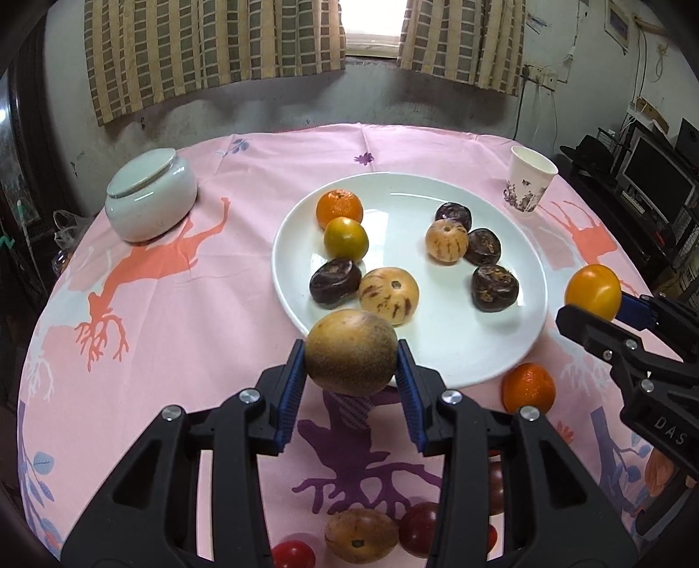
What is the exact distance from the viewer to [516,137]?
0.85 meters

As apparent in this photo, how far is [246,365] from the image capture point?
18.4cm

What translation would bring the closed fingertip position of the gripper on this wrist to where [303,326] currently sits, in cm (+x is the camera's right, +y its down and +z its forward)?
(-2.9, -0.3, 3.9)

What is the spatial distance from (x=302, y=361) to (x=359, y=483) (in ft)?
0.34

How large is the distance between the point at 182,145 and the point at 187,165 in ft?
2.36

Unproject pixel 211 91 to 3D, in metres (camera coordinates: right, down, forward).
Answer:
(-0.464, -0.625, 0.655)

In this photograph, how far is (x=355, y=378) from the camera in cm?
9.9

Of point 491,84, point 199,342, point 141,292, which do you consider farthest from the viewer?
point 491,84

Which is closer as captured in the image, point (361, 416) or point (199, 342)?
point (361, 416)

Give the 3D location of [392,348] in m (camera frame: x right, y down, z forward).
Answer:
(0.018, 0.029, 0.107)

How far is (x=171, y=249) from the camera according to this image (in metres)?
0.26

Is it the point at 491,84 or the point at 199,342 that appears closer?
the point at 199,342

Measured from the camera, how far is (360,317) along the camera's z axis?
11.1cm

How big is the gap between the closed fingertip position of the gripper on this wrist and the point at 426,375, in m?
0.05

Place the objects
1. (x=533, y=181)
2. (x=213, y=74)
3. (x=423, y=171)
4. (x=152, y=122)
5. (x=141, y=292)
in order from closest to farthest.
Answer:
1. (x=141, y=292)
2. (x=533, y=181)
3. (x=423, y=171)
4. (x=213, y=74)
5. (x=152, y=122)

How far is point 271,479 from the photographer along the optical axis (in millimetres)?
132

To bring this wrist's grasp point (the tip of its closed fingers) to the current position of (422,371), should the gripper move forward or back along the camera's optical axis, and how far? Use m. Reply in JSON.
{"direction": "back", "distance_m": 0.036}

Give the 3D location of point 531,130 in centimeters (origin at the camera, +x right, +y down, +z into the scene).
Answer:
(78.6, -63.2, 83.4)

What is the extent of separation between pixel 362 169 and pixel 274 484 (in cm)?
36.5

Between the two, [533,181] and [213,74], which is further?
[213,74]

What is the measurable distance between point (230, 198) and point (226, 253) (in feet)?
0.32

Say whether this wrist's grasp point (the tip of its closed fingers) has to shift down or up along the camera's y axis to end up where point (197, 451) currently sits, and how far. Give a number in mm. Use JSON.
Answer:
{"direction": "down", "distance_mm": 21}

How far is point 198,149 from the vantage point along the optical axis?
1.338 feet

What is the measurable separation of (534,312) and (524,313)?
0.01 meters

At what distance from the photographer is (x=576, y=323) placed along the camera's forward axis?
0.10 metres

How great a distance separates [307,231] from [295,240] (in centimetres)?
1.9

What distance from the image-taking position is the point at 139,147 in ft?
2.32
